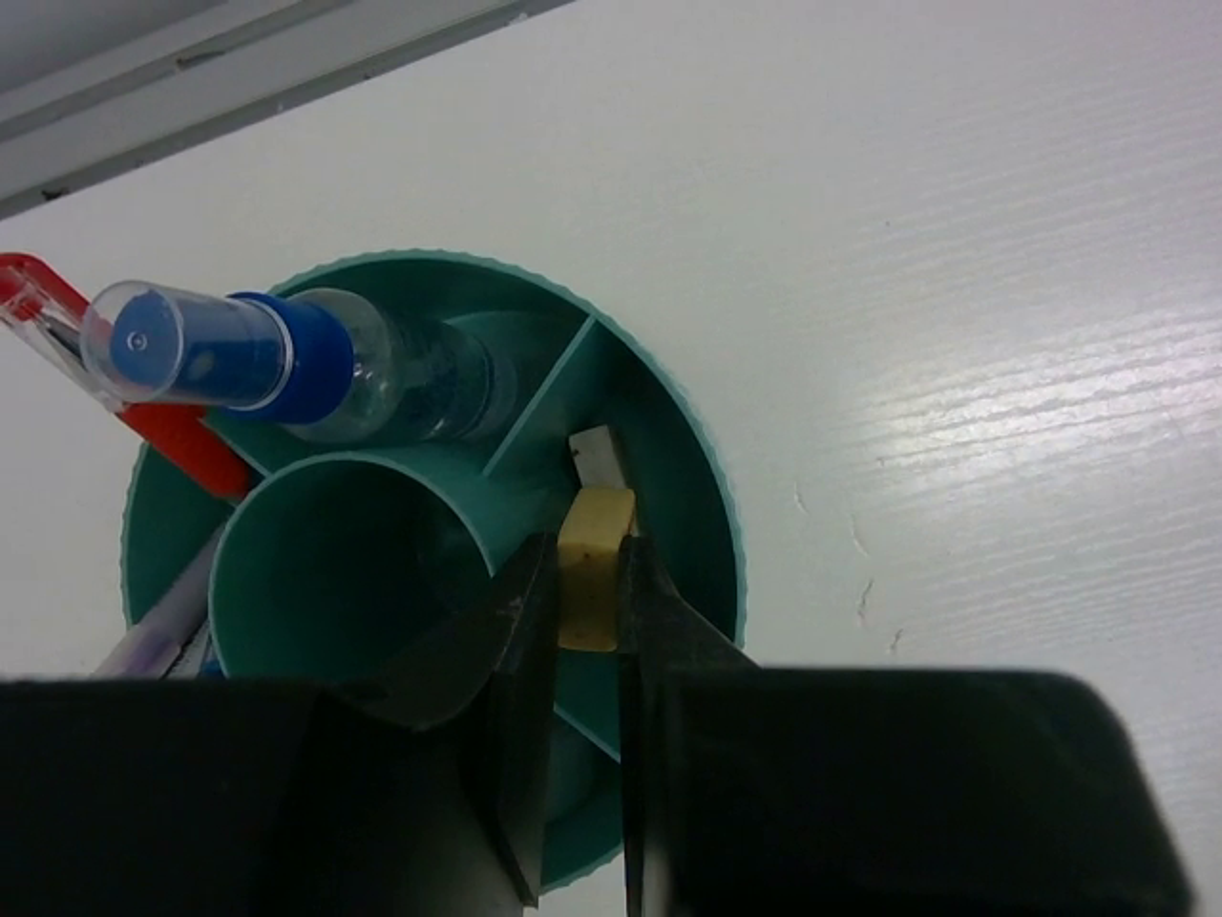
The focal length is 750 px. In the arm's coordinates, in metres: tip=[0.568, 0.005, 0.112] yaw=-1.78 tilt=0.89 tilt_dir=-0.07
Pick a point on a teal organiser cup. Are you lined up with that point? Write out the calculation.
Teal organiser cup: pixel (358, 545)
Going straight down, the gripper lands at: (586, 550)
Offset right in the image ≈ -0.071 m
Offset up in the image ≈ -0.004 m
Image right, in the arm's axes = (cos(yaw), sin(yaw)) = (cos(-1.78), sin(-1.78)) = (-0.208, -0.978)
Image up, in the arm's axes = (-sin(yaw), cos(yaw)) = (0.978, -0.208)
Move = offset right × image right + offset up × image up = -0.071 × (-0.208, -0.978) + (-0.004) × (0.978, -0.208) = (0.011, 0.070) m
Goal = tip + move = (0.568, 0.005) + (0.011, 0.070) = (0.579, 0.075) m
Distance to move = √(0.011² + 0.070²) = 0.071 m
Lined up (within 0.02 m)? 0.071 ≥ 0.02, so no
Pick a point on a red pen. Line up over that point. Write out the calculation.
Red pen: pixel (41, 306)
Going straight down, the gripper lands at: (586, 550)
Offset right in the image ≈ -0.095 m
Offset up in the image ≈ 0.047 m
Image right, in the arm's axes = (cos(yaw), sin(yaw)) = (cos(-1.78), sin(-1.78)) = (-0.208, -0.978)
Image up, in the arm's axes = (-sin(yaw), cos(yaw)) = (0.978, -0.208)
Move = offset right × image right + offset up × image up = -0.095 × (-0.208, -0.978) + 0.047 × (0.978, -0.208) = (0.066, 0.083) m
Goal = tip + move = (0.568, 0.005) + (0.066, 0.083) = (0.634, 0.088) m
Distance to move = √(0.066² + 0.083²) = 0.106 m
Already lined up (within 0.02 m)? 0.106 ≥ 0.02, so no
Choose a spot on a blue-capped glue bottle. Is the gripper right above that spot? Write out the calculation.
Blue-capped glue bottle: pixel (316, 362)
Going straight down, the gripper lands at: (586, 550)
Offset right in the image ≈ -0.045 m
Offset up in the image ≈ 0.037 m
Image right, in the arm's axes = (cos(yaw), sin(yaw)) = (cos(-1.78), sin(-1.78)) = (-0.208, -0.978)
Image up, in the arm's axes = (-sin(yaw), cos(yaw)) = (0.978, -0.208)
Move = offset right × image right + offset up × image up = -0.045 × (-0.208, -0.978) + 0.037 × (0.978, -0.208) = (0.046, 0.036) m
Goal = tip + move = (0.568, 0.005) + (0.046, 0.036) = (0.614, 0.041) m
Distance to move = √(0.046² + 0.036²) = 0.058 m
Lined up (within 0.02 m)? 0.058 ≥ 0.02, so no
